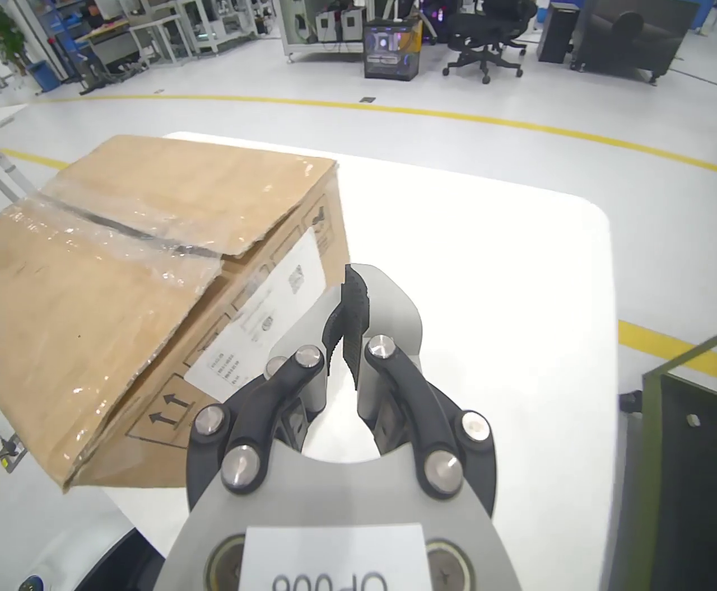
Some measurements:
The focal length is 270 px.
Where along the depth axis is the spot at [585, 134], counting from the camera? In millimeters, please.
The spot at [585, 134] sits about 1630 millimeters away.
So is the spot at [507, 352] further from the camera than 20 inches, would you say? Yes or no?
No
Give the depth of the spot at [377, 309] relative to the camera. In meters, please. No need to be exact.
0.10 meters from the camera.
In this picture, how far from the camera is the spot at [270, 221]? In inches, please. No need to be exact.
It's 7 inches away.
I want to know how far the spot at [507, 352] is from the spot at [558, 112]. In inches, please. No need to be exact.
The distance is about 99 inches.
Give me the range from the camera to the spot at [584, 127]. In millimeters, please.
Estimated at 1680 millimeters.
